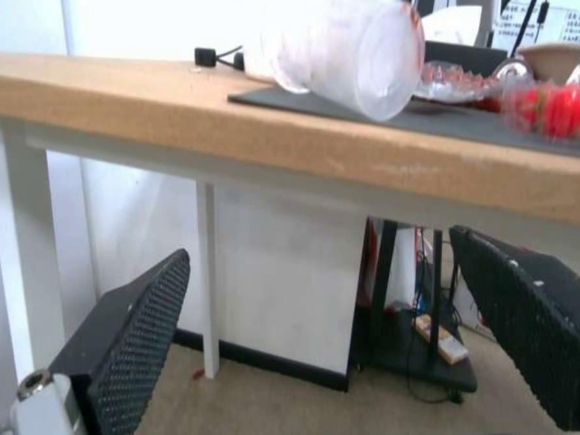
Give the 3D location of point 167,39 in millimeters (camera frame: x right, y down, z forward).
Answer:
(-330, -361, 851)

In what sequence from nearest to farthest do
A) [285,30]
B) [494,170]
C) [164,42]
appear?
[494,170]
[285,30]
[164,42]

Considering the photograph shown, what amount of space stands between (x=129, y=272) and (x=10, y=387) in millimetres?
371

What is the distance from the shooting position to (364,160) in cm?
17.5

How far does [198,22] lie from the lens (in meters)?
0.824

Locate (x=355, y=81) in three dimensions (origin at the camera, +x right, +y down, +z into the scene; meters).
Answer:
(0.041, -0.063, 0.195)

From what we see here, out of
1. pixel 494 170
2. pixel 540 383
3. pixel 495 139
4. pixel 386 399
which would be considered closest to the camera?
pixel 540 383

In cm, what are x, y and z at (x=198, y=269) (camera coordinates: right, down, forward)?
(-29.6, 12.8, 102.1)

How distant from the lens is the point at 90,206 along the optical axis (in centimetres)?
103.6

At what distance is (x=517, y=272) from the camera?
8.2 centimetres

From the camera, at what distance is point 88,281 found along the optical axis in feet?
3.494

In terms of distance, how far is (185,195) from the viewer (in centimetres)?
95.9

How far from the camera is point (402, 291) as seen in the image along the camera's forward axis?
44.66 inches

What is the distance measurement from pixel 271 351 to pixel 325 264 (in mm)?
306

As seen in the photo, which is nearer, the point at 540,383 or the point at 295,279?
the point at 540,383

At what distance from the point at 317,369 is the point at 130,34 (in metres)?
0.932

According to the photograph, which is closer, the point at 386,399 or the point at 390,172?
the point at 390,172

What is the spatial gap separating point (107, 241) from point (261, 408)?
66.2 cm

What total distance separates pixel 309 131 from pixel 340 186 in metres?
0.051

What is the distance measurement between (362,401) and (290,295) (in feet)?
1.133

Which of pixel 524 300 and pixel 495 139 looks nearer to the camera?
pixel 524 300

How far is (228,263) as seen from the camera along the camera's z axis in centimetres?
98.8

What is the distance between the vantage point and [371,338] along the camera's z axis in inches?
42.56
